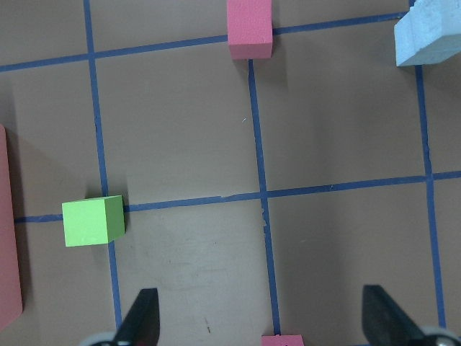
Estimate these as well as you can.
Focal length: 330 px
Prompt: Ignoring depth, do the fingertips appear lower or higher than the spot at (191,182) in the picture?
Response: lower

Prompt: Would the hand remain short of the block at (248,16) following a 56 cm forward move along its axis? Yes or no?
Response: no

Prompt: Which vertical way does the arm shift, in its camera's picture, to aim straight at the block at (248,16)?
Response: up

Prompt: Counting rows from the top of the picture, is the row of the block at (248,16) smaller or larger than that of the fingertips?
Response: smaller

